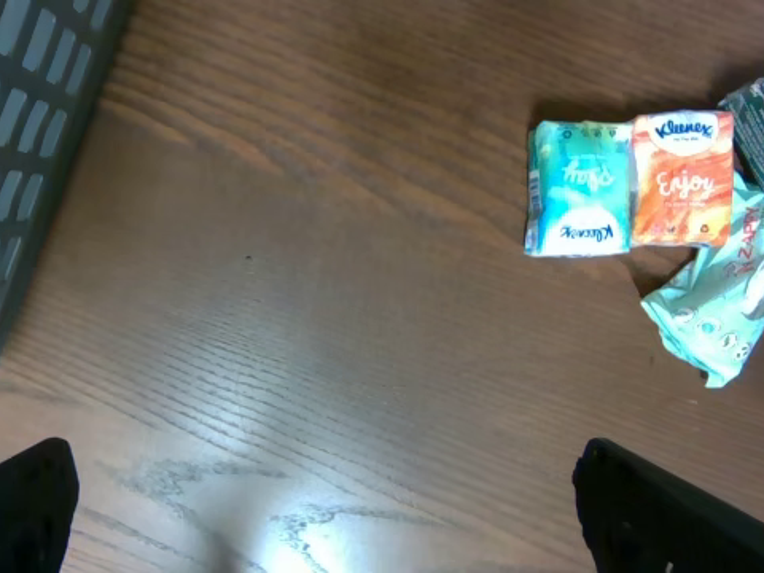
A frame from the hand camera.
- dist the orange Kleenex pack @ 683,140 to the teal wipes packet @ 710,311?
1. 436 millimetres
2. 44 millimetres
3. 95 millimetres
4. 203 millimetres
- 3
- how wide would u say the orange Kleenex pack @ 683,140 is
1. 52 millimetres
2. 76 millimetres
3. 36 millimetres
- 1
